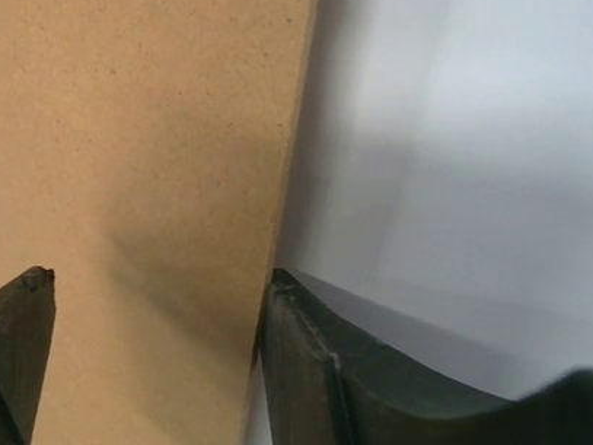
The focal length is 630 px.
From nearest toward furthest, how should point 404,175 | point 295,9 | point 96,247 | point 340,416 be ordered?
1. point 340,416
2. point 295,9
3. point 404,175
4. point 96,247

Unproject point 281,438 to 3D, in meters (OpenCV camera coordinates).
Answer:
(-0.003, 0.040, 0.120)

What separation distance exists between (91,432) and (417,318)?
0.13m

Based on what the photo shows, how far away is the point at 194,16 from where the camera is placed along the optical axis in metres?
0.13

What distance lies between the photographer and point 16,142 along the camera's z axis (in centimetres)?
18.4

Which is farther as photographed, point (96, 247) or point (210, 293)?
point (96, 247)

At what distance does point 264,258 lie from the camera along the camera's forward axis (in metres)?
0.14

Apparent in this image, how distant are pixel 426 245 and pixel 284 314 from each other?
0.133 ft

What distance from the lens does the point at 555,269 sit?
13.0 cm

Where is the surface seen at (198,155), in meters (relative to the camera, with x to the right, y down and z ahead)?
(-0.022, -0.015, 0.142)

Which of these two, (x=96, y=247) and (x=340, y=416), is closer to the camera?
(x=340, y=416)

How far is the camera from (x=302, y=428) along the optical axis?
0.10 meters

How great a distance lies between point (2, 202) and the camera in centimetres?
20.0

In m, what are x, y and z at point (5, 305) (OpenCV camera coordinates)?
(-0.052, 0.015, 0.106)

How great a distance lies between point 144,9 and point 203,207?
0.154ft

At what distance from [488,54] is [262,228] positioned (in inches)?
2.18

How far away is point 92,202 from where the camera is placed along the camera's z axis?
17.0cm

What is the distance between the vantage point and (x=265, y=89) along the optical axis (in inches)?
4.98

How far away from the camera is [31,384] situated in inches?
4.79

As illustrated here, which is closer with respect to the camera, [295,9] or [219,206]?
[295,9]

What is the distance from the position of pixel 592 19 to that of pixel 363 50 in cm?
4.1

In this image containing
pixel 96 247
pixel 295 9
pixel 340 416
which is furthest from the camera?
pixel 96 247

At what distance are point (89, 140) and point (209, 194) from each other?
0.139 feet
